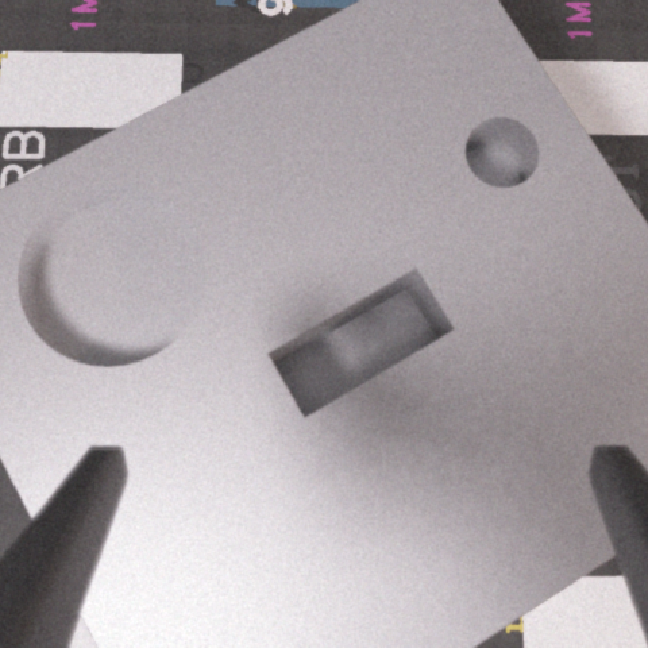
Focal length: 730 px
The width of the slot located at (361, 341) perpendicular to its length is 1.9 cm.
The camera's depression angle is 81 deg.
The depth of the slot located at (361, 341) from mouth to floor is 2.7 cm.
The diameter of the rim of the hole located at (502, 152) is 2.0 cm.
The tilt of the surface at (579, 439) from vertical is 90 deg.
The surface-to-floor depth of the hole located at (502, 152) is 2.1 cm.
